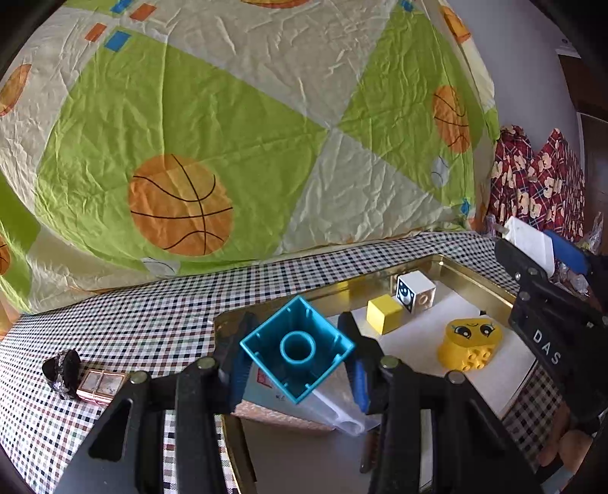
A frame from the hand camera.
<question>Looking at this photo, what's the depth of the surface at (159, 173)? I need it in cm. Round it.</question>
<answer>26 cm.</answer>
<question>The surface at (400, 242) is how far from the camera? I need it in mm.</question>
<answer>420 mm.</answer>
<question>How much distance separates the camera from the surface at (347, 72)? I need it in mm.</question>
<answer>277 mm.</answer>
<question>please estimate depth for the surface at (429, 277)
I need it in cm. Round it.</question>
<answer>28 cm.</answer>
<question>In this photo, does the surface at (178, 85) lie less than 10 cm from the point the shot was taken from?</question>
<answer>No.</answer>
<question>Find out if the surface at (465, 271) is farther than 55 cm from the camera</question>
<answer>No.</answer>
